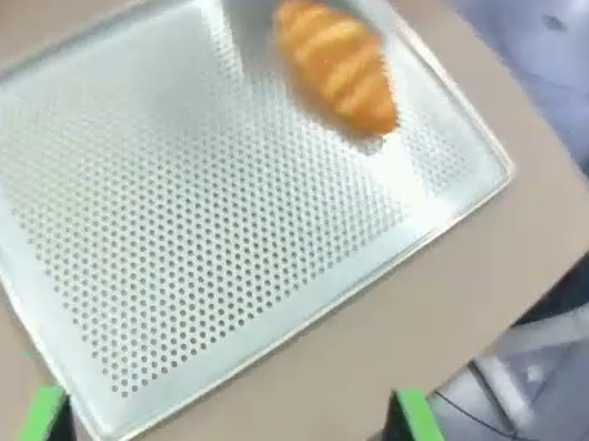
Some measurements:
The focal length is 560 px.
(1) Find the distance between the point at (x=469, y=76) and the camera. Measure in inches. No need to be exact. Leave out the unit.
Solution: 20
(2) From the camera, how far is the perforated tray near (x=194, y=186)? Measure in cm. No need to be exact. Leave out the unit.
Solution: 42
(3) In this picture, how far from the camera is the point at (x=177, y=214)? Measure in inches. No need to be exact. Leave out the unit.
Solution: 16
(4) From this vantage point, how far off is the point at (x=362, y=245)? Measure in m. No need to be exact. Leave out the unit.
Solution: 0.43
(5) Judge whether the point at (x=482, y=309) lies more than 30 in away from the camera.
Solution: No.
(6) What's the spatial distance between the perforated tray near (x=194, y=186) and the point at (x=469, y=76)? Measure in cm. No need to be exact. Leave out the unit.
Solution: 29
